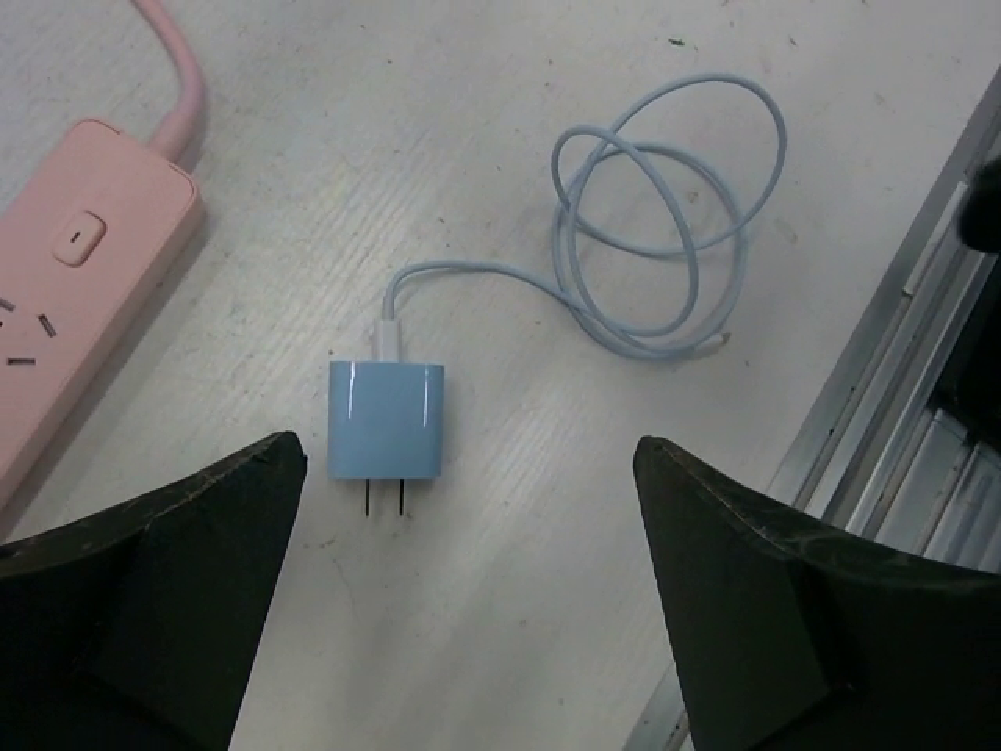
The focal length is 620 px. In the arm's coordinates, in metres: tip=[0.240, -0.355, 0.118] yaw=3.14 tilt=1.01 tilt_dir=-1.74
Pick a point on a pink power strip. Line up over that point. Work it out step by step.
Pink power strip: at (91, 233)
Spot straight below the gripper: (423, 448)
Error right in the picture ≈ -0.111 m
Error up in the picture ≈ 0.070 m
Picture right, in the arm's axes = (cos(yaw), sin(yaw)) = (cos(3.14), sin(3.14)) = (-1.000, 0.002)
Picture up, in the arm's axes = (-sin(yaw), cos(yaw)) = (-0.002, -1.000)
Move = error right × picture right + error up × picture up = -0.111 × (-1.000, 0.002) + 0.070 × (-0.002, -1.000) = (0.111, -0.070) m
Goal = tip + move = (0.240, -0.355) + (0.111, -0.070) = (0.351, -0.425) m
Distance to move = √(0.111² + (-0.070)²) = 0.131 m
Already lined up (within 0.02 m)? 0.131 ≥ 0.02, so no
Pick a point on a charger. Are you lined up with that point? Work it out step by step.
Charger: at (387, 402)
Spot straight below the gripper: (423, 448)
Error right in the picture ≈ -0.014 m
Error up in the picture ≈ 0.016 m
Picture right, in the arm's axes = (cos(yaw), sin(yaw)) = (cos(3.14), sin(3.14)) = (-1.000, 0.002)
Picture up, in the arm's axes = (-sin(yaw), cos(yaw)) = (-0.002, -1.000)
Move = error right × picture right + error up × picture up = -0.014 × (-1.000, 0.002) + 0.016 × (-0.002, -1.000) = (0.014, -0.016) m
Goal = tip + move = (0.240, -0.355) + (0.014, -0.016) = (0.254, -0.371) m
Distance to move = √(0.014² + (-0.016)²) = 0.021 m
Lined up (within 0.02 m)? 0.021 ≥ 0.02, so no
